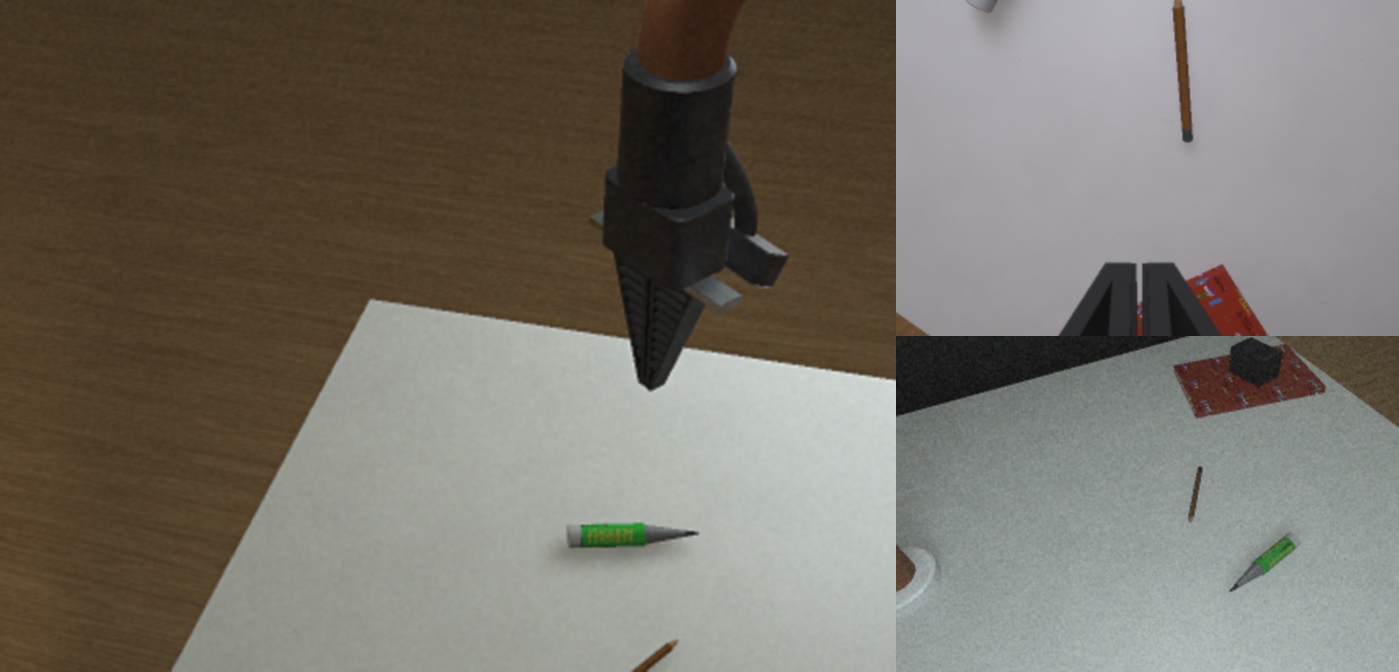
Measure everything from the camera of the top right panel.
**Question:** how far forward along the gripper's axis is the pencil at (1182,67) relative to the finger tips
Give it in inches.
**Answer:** 9.8 in

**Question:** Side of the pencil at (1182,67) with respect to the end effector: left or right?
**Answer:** right

